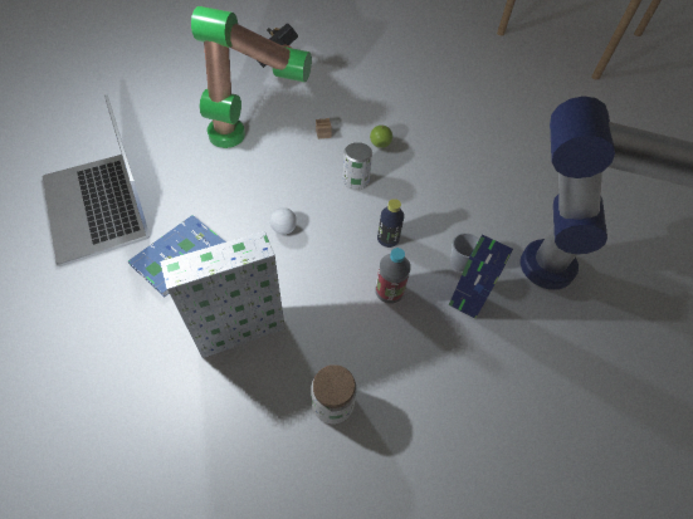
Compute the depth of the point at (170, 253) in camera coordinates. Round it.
4 feet
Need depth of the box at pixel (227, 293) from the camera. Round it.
3 feet
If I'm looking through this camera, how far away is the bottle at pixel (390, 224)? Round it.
4 feet
